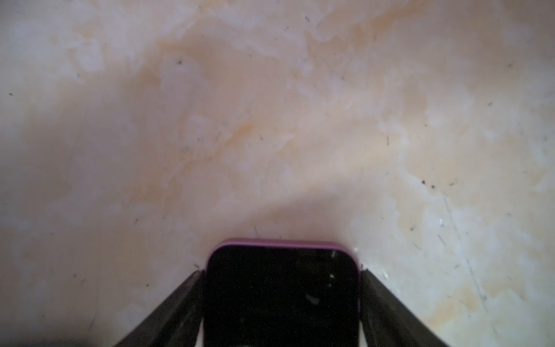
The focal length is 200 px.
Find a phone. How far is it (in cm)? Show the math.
Position in the image: (282, 288)
Opposite edges: (205, 293), (358, 293)
Size in pixels = 358 - 205 = 153 px
True size ~ 7.2 cm
Depth = focal length * true size / size in pixels = 200 * 7.2 / 153 = 9.4 cm
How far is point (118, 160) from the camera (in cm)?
10.1
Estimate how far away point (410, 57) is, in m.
0.10
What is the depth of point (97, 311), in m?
0.10
